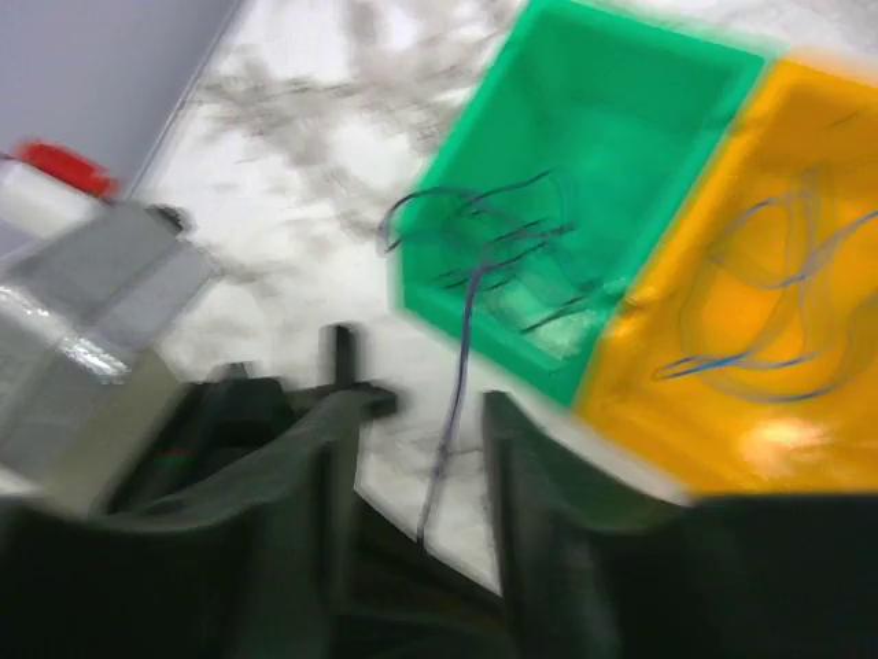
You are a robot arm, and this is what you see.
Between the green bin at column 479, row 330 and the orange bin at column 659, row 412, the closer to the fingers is the green bin.
